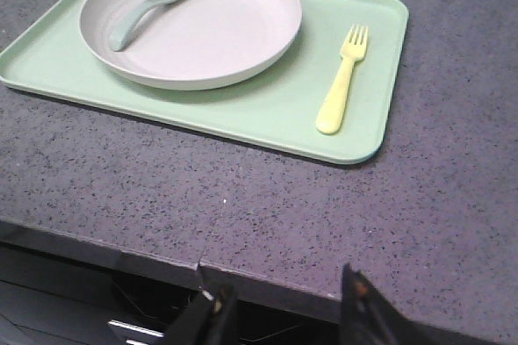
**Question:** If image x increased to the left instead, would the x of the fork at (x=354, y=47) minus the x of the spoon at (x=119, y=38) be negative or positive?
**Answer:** negative

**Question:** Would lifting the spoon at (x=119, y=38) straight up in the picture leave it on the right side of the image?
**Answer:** no

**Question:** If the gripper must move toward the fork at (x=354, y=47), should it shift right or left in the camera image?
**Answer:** right

